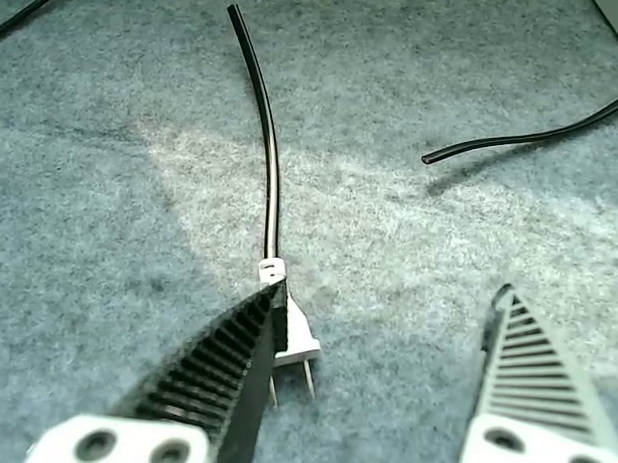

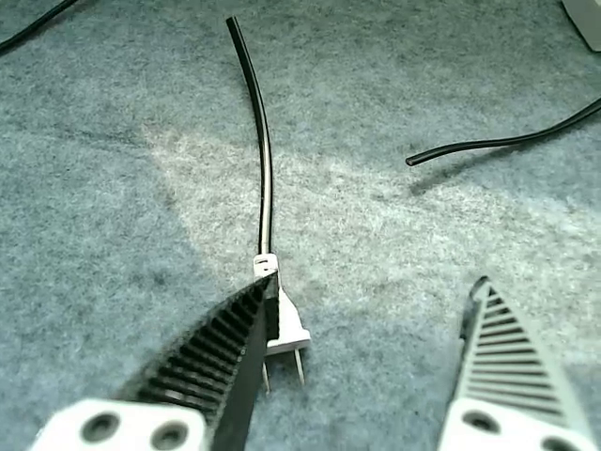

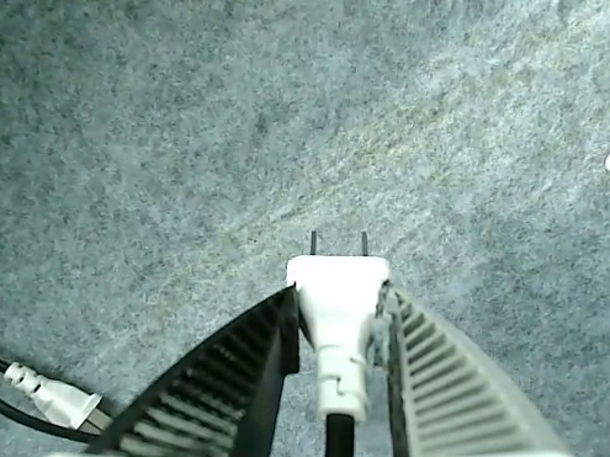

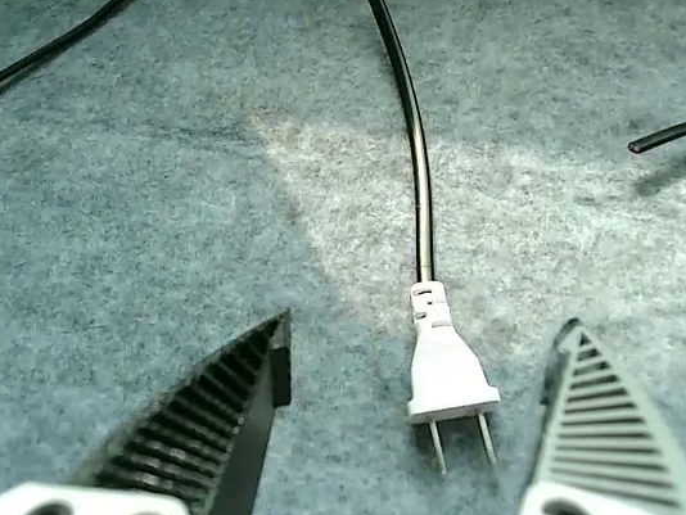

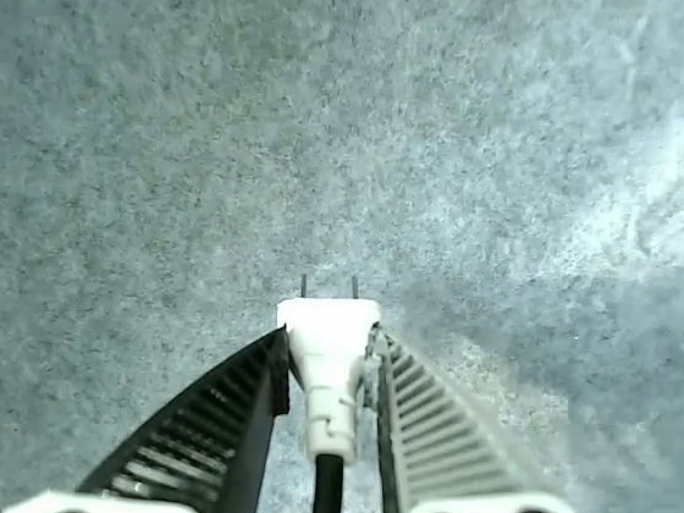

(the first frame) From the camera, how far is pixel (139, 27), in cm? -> 23.0
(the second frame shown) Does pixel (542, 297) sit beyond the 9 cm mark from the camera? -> Yes
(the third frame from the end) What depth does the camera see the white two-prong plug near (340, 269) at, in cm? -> 13.2
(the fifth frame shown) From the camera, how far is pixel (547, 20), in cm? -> 14.4
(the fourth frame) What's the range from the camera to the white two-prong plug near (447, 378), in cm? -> 15.4
